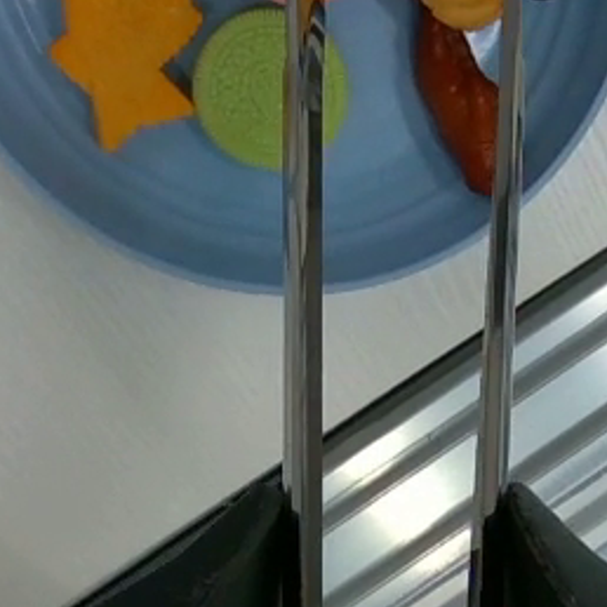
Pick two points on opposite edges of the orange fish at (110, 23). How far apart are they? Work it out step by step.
Physical size: about 3.3 cm
Endpoints: (65, 19), (194, 33)
Size in pixels = sqrt((194 - 65)^2 + (33 - 19)^2) = 130 px
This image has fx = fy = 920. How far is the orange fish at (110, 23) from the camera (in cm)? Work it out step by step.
Distance from the camera = focal length * physical size / size in pixels = 920 * 3.3 / 130 = 23.4 cm
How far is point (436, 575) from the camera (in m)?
0.336
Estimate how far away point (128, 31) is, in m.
0.242
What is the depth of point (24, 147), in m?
0.241
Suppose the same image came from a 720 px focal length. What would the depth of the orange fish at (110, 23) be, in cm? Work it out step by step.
Distance from the camera = focal length * physical size / size in pixels = 720 * 3.3 / 130 = 18.3 cm
